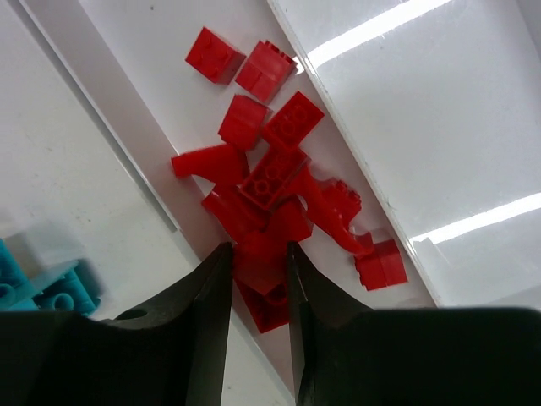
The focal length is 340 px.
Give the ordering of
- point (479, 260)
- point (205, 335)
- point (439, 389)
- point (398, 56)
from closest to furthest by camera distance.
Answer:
point (439, 389) → point (205, 335) → point (398, 56) → point (479, 260)

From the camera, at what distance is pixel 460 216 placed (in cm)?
15.3

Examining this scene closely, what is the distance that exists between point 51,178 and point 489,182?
23.6 centimetres

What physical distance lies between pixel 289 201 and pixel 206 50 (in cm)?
7.0

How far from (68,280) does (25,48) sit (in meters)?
0.130

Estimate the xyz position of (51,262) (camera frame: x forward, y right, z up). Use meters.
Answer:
(0.224, -0.149, -0.039)

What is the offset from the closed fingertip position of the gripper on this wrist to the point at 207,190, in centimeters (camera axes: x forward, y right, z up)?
(2.2, -2.8, 2.7)

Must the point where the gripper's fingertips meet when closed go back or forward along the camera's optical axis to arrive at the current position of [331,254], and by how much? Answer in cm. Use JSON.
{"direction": "forward", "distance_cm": 1.9}

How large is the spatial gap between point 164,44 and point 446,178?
0.142 metres

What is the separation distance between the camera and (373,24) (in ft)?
0.442

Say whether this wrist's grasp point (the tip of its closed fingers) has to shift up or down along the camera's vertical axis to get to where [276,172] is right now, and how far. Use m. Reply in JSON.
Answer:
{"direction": "up", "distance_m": 0.033}

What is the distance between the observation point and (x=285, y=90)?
14.8 cm

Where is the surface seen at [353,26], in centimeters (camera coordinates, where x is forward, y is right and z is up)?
(13.6, 3.4, 7.3)

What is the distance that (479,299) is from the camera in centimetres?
16.5

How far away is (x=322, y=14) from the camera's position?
0.449ft

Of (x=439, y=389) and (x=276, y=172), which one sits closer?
(x=439, y=389)

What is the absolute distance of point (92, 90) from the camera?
0.547 ft

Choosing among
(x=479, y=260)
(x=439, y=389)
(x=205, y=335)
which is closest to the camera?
(x=439, y=389)

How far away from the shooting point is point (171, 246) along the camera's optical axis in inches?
7.85

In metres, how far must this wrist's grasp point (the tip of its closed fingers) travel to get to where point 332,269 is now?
0.044

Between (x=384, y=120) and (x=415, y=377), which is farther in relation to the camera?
(x=384, y=120)

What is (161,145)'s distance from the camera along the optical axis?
0.545 ft

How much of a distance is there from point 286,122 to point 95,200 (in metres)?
0.132

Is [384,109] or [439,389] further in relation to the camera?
[384,109]

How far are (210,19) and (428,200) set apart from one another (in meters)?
0.127

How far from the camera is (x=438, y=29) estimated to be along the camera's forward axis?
5.16 inches

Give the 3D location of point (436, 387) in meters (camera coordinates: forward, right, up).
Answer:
(0.029, 0.015, -0.016)
